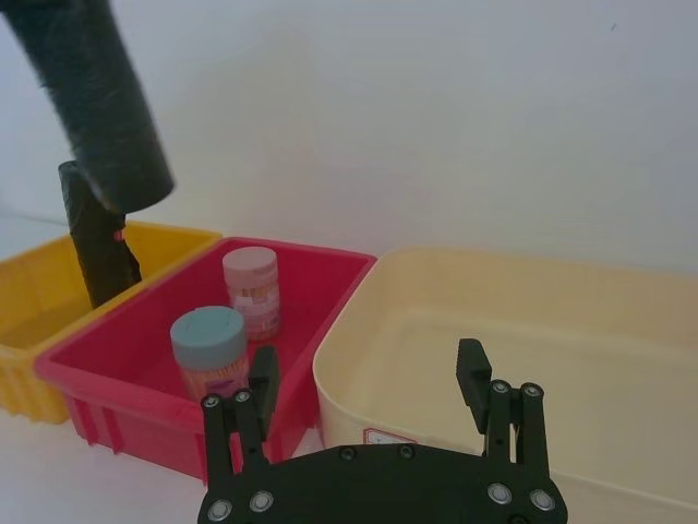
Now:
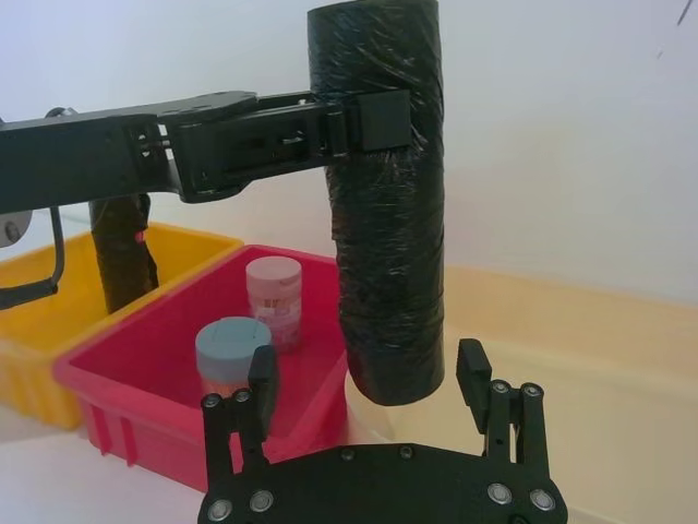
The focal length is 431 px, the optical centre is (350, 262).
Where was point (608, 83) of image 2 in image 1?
[563, 61]
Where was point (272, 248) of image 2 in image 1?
[248, 239]
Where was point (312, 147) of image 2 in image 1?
moved
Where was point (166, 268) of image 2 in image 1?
[147, 263]
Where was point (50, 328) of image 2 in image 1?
[36, 329]
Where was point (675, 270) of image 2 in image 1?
[637, 239]
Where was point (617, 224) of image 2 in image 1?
[581, 197]
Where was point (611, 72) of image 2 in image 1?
[565, 50]
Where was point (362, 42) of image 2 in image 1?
moved
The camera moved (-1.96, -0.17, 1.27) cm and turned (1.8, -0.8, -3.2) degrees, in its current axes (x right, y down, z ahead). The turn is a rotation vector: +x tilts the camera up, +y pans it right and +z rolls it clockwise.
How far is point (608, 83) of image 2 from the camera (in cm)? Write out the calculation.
Same point in image 1: (563, 61)
Lens distortion: small
With the camera's turn undone = (563, 61) rotated by (-1.8, 0.8, 3.2) degrees = (578, 88)
Parallax in x = 578 - 608 = -30 px
Pixels from centre = 578 - 350 = 228 px
Depth = (focal length * move right - pixels from centre * move ahead) / parallax = (431 * (-1.96) - 228 * 1.27) / (-30) = (-844.76 - 289.56) / (-30) = -1134.32 / (-30) = 37.8 cm
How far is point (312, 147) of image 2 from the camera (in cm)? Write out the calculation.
Same point in image 1: it moved, so can't triangulate
Depth ~ 13.0 cm
